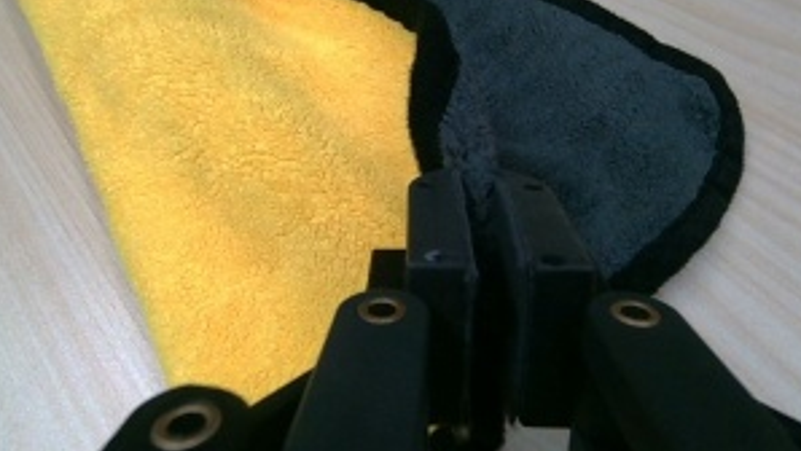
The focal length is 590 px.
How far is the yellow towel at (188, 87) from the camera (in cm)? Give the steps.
True span ≈ 9.8 cm
Edge pixels: (79, 139), (364, 5)
Apparent span = √((364 - 79)² + (139 - 5)²) = 315 px
Depth = focal length · true span / apparent span = 590 · 9.8 / 315 = 18.4 cm
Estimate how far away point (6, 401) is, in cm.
14.3
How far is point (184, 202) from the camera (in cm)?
15.1
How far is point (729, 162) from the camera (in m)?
0.168
